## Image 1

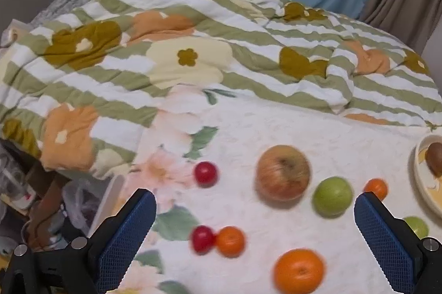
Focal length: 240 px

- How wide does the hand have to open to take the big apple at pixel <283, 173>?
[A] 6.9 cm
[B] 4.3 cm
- A
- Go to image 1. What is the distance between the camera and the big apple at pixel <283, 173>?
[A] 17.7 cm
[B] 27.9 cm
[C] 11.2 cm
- B
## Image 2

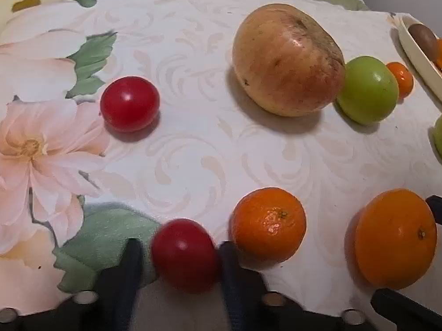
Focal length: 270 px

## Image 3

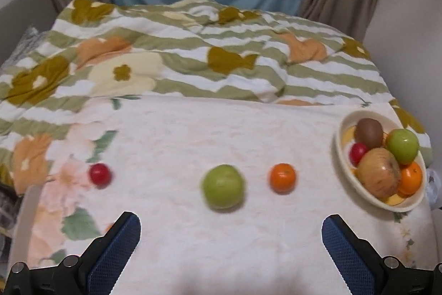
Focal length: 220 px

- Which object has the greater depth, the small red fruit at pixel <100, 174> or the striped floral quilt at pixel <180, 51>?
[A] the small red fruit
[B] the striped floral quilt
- B
